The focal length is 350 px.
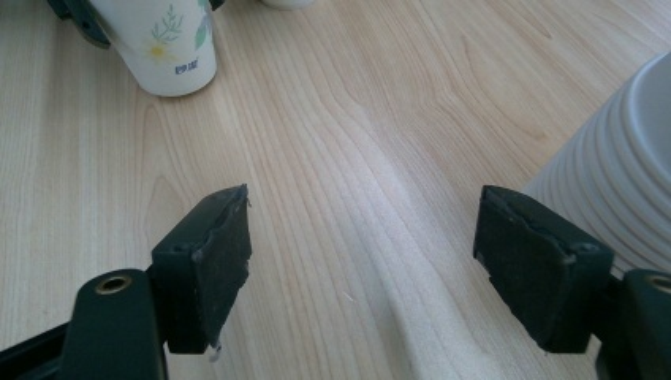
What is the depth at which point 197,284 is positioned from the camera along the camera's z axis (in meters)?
0.066

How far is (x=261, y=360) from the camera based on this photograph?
15.5 centimetres

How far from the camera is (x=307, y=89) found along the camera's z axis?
9.08 inches

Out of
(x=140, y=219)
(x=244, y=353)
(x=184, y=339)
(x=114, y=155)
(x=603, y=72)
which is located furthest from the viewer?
(x=603, y=72)

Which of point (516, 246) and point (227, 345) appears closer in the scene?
point (516, 246)

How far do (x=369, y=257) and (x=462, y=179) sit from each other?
0.071 m

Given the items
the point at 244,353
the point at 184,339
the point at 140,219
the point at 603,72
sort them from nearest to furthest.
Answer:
the point at 184,339, the point at 244,353, the point at 140,219, the point at 603,72

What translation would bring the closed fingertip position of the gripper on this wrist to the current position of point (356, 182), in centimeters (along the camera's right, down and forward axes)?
(0.4, -1.0, 8.4)

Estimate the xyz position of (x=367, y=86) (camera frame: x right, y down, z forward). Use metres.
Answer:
(0.022, -0.069, 0.230)

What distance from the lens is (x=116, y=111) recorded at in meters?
0.227

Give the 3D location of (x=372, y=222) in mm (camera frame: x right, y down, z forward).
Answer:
(20, 18, 184)

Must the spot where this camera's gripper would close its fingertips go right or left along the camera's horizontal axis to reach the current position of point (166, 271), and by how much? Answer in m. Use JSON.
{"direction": "left", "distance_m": 0.041}

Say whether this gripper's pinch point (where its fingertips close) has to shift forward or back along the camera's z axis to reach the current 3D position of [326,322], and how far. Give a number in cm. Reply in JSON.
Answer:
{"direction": "forward", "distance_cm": 4.9}

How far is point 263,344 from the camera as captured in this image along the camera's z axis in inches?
6.22

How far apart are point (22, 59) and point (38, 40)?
2.1 centimetres

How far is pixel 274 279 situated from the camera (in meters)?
0.172

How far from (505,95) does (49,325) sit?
0.285m

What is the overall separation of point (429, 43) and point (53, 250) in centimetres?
26.7

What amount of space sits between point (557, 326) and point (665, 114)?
6.2 cm

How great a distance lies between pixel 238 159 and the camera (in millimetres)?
206

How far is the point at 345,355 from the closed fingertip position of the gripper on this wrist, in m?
0.080

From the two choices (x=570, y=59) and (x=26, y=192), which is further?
(x=570, y=59)

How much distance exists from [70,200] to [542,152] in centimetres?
27.6

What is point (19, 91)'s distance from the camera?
23.8 cm

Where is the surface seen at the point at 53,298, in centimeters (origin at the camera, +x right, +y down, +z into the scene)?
(-14.1, 5.4, 17.1)

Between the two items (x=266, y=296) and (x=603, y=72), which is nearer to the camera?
(x=266, y=296)

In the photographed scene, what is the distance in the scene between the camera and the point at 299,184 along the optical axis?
0.197m
